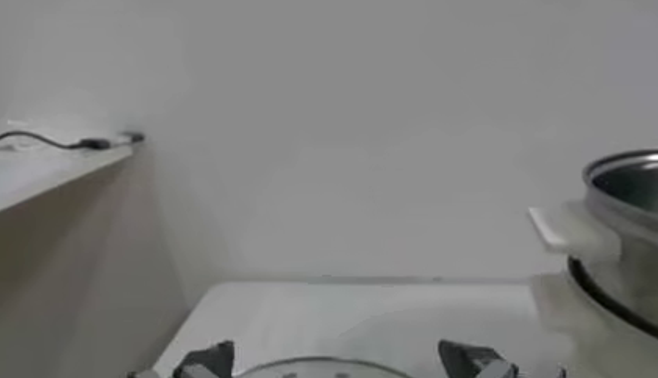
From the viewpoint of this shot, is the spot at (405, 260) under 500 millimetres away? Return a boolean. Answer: False
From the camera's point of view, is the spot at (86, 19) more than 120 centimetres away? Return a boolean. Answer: False
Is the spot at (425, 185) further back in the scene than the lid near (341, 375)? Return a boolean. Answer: True
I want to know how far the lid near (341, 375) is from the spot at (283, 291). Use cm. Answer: 22.1 centimetres
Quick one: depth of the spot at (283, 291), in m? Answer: 0.709 metres
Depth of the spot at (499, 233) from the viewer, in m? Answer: 0.694 metres
